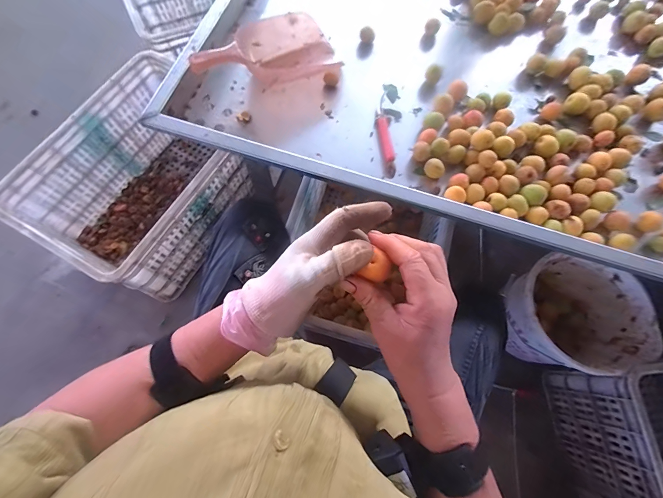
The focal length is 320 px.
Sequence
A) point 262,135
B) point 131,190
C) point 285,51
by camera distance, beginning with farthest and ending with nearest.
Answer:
1. point 131,190
2. point 285,51
3. point 262,135

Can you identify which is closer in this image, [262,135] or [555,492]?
[262,135]

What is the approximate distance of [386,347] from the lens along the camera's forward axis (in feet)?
0.879

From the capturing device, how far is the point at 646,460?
60.6 cm

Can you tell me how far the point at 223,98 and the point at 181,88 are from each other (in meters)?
0.078

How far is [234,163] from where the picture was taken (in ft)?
2.777

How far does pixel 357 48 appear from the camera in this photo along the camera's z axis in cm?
73.7

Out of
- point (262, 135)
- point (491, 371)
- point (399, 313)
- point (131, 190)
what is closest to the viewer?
point (399, 313)

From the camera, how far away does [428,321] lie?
0.817 feet

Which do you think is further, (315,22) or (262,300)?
(315,22)

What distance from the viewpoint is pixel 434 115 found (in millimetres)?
619

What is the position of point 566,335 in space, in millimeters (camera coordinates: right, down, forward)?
(608, 225, 822)

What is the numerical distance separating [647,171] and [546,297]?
337 millimetres

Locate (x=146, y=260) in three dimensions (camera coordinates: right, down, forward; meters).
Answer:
(-0.408, 0.026, 0.713)

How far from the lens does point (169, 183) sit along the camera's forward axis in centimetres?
100.8

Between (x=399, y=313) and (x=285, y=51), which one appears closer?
(x=399, y=313)

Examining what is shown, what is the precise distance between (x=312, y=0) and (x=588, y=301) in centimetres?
100.7

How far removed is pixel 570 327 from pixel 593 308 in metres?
0.077

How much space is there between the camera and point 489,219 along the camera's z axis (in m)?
0.525

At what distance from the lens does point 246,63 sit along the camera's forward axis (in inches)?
24.80

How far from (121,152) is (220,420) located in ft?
3.188

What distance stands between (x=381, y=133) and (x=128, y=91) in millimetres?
690

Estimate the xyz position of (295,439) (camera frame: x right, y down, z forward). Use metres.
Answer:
(-0.023, 0.124, 0.209)
